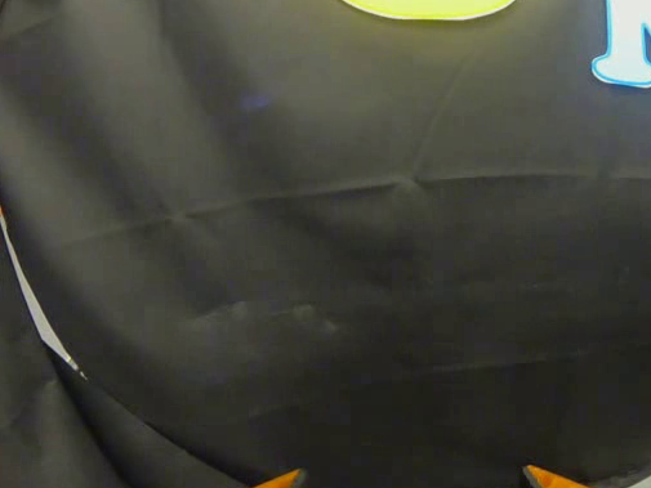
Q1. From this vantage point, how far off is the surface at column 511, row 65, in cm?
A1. 51.5

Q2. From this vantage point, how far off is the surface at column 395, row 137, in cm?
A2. 56.8

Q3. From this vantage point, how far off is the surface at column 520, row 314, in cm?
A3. 65.6

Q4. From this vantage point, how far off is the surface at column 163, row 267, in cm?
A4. 59.0

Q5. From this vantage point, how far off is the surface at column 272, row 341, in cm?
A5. 66.7

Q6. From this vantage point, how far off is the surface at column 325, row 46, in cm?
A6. 51.8

